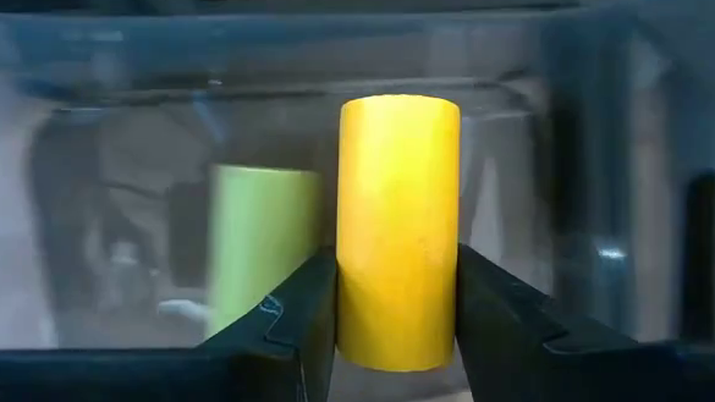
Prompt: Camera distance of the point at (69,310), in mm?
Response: I'd estimate 132 millimeters.

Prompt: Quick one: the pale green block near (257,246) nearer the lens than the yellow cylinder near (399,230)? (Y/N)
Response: N

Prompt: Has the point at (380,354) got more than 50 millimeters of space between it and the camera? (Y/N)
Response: Y

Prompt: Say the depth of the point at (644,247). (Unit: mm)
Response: About 155 millimeters.

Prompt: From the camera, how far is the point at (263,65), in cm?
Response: Roughly 12.9 centimeters.

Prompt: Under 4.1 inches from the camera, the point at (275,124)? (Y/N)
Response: N

